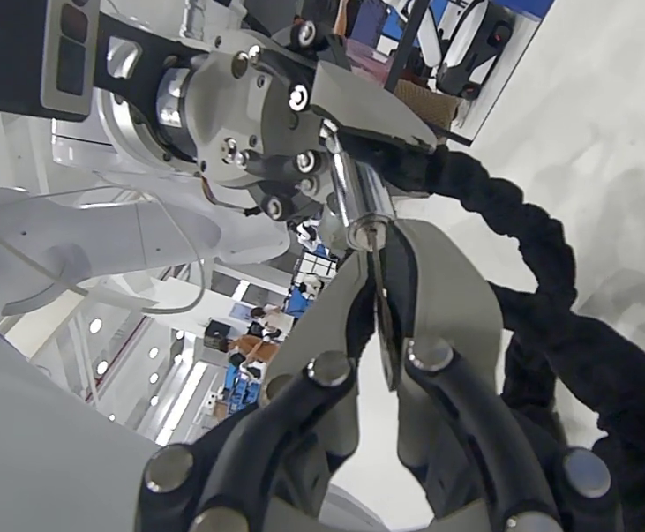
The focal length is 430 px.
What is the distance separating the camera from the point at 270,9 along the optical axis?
98.2 centimetres

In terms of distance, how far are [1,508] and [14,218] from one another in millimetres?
290

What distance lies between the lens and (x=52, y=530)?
0.34 m

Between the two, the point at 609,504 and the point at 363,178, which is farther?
the point at 363,178

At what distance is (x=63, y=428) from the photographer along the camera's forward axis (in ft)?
1.28

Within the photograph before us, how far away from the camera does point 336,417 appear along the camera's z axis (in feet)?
0.27

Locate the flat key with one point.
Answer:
[383,323]

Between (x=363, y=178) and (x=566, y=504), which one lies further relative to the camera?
(x=363, y=178)

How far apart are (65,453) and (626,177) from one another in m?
0.47

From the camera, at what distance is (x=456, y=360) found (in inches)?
3.28

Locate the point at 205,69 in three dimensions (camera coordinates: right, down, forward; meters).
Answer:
(-0.056, -0.093, 0.206)

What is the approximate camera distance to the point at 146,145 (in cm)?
24.4

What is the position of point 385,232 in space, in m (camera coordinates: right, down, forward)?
(0.017, -0.009, 0.120)

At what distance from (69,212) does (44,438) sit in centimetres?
25.5

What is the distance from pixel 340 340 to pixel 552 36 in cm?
44.8

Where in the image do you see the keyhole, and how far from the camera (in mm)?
[372,233], 122 mm

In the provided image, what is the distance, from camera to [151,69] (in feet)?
0.75

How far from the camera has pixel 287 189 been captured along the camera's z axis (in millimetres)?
189

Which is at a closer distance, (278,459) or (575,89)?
(278,459)
